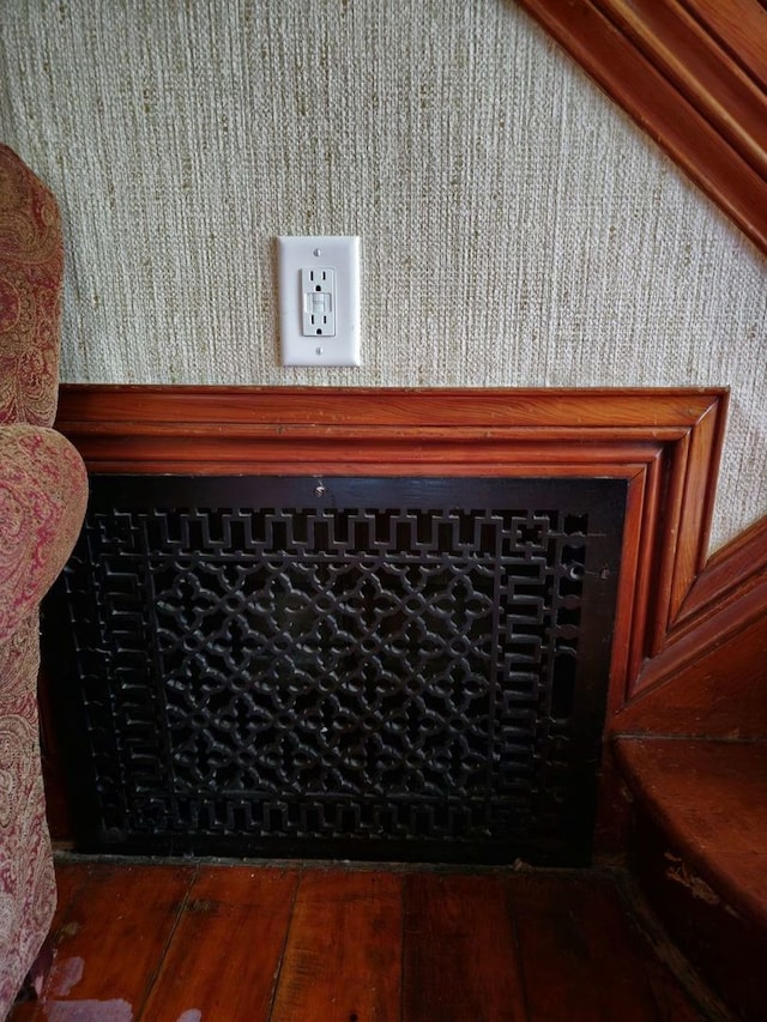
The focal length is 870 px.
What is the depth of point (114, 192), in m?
0.772
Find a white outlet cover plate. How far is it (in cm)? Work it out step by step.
Location: (296, 300)
Endpoints: (318, 236), (321, 364)
Span in pixels = √((321 − 318)² + (364 − 236)²) = 128 px
Physical span ≈ 11.5 cm
Depth = focal length × physical span / span in pixels = 870 × 11.5 / 128 = 78.2 cm
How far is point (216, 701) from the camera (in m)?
0.924
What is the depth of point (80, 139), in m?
0.764
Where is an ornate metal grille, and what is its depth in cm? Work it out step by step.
Location: (339, 663)
Endpoints: (66, 672), (608, 658)
Span in pixels = √((608 − 66)² + (672 − 658)²) = 542 px
Physical span ≈ 54.9 cm
Depth = focal length × physical span / span in pixels = 870 × 54.9 / 542 = 88.1 cm
